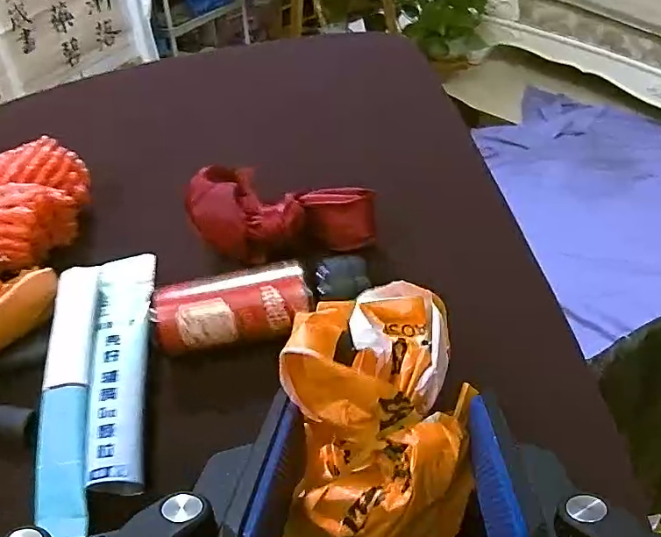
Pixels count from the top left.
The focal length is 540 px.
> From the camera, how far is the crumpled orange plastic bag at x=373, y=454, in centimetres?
about 10.1 cm
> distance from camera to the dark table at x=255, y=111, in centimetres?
about 29.3 cm
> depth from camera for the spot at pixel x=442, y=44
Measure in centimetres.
about 141.8 cm
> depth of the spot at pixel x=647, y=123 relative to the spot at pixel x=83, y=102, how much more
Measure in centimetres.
about 98.1 cm
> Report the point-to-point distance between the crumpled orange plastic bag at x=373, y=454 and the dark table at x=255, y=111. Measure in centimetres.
about 23.4 cm
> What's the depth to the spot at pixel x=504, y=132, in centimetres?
about 134.6 cm
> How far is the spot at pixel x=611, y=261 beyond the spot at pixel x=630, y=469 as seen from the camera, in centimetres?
about 85.9 cm
